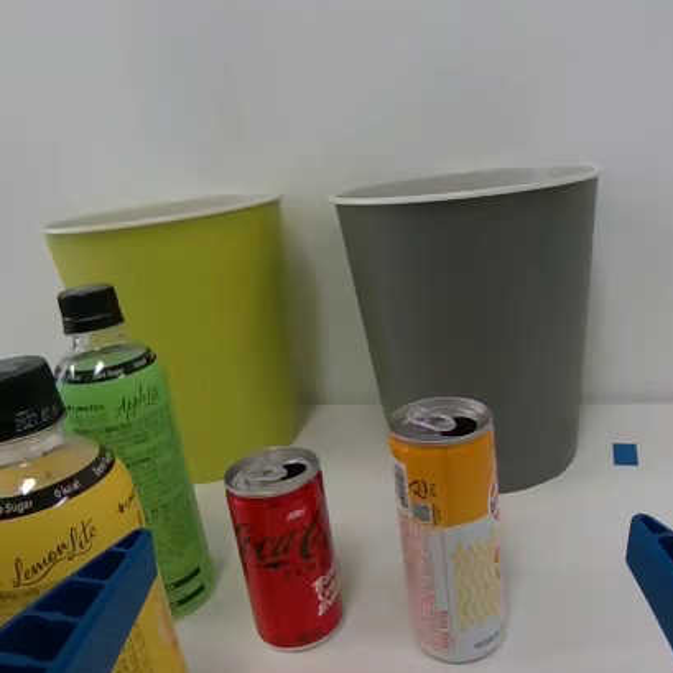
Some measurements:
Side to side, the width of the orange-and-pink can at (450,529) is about 50 millimetres.
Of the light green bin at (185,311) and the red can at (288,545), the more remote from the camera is the light green bin.
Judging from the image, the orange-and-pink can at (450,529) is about 140 millimetres long.
